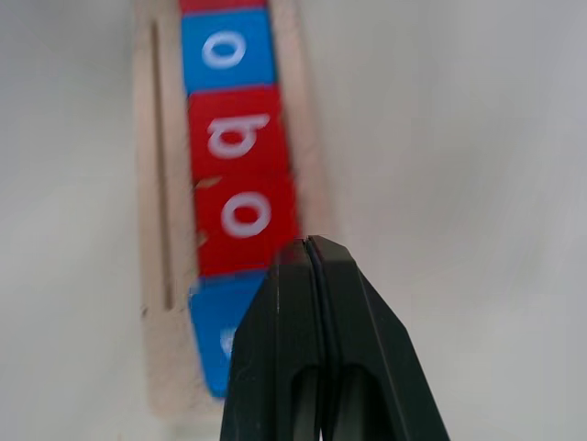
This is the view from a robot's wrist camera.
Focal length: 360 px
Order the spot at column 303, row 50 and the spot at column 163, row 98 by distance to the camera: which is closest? spot at column 163, row 98
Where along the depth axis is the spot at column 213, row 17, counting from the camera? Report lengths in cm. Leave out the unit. 12.5
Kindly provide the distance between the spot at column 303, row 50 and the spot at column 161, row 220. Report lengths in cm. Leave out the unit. 8.9
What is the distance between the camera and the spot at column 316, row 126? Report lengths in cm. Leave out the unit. 13.7
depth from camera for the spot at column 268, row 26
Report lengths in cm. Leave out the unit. 12.6
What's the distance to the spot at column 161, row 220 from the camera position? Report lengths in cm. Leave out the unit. 11.3
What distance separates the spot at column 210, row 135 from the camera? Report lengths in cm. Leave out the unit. 11.6
